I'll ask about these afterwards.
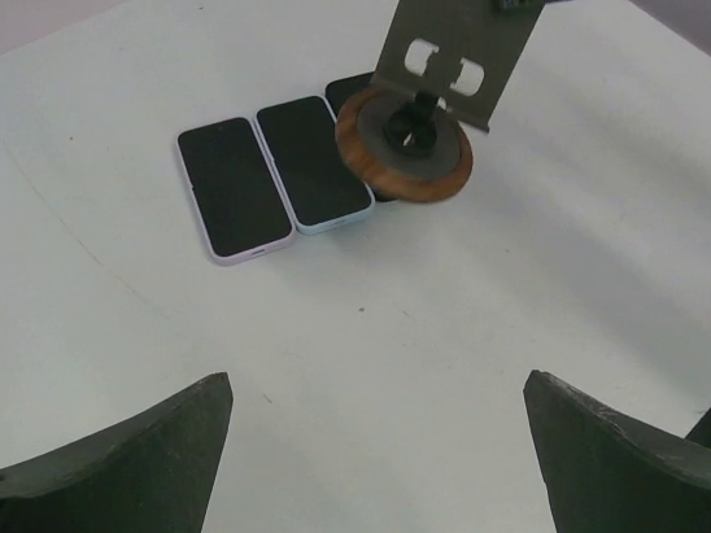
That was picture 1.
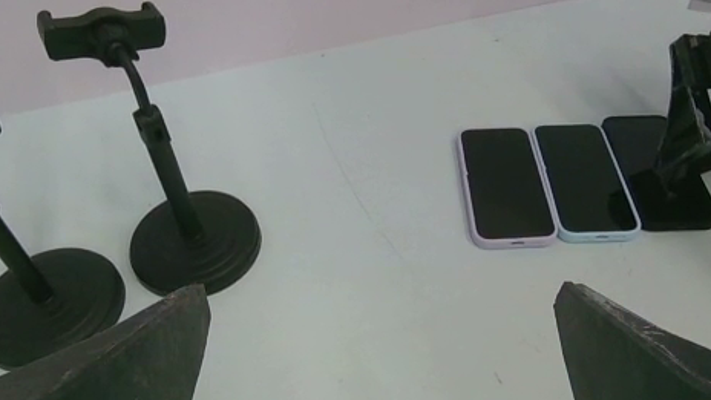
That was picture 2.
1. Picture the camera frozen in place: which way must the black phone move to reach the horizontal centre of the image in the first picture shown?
Right
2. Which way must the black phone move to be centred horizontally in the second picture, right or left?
Left
